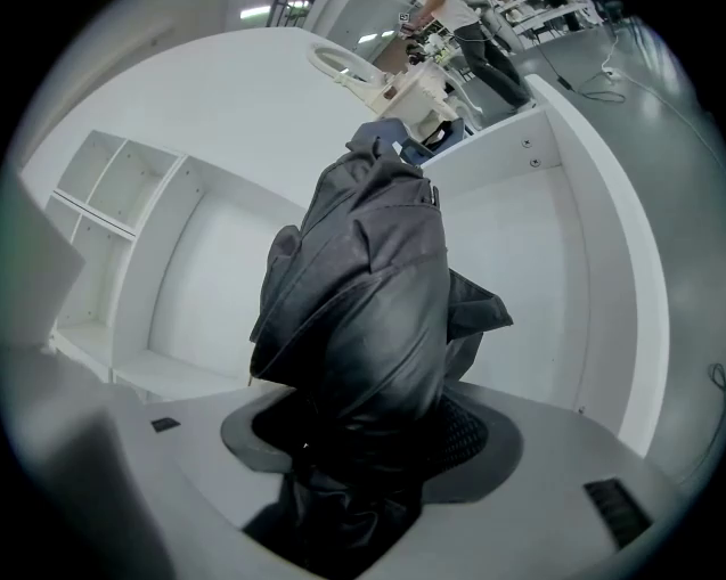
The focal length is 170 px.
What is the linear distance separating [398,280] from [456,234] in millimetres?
225

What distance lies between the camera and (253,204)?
0.571 meters

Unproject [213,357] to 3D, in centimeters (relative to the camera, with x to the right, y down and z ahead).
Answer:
(-62.9, 28.1, 56.8)

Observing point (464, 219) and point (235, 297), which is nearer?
point (464, 219)

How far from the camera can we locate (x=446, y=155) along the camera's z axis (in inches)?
7.71

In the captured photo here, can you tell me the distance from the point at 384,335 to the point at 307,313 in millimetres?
37

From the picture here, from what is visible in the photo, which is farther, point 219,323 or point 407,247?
point 219,323

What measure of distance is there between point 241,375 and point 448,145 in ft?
4.956

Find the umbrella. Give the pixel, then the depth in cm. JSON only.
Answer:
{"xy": [364, 283], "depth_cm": 7.4}

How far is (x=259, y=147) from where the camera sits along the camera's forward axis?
24.64 inches

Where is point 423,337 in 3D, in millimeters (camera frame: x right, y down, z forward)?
(28, 22, 76)

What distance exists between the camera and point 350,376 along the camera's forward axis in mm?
74

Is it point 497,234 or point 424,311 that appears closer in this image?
point 424,311

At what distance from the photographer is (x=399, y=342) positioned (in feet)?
0.241

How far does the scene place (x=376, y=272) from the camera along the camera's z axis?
2.95 inches

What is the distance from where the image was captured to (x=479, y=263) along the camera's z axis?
196mm

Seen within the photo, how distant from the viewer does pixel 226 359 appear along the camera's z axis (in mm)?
596

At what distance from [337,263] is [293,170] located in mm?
933
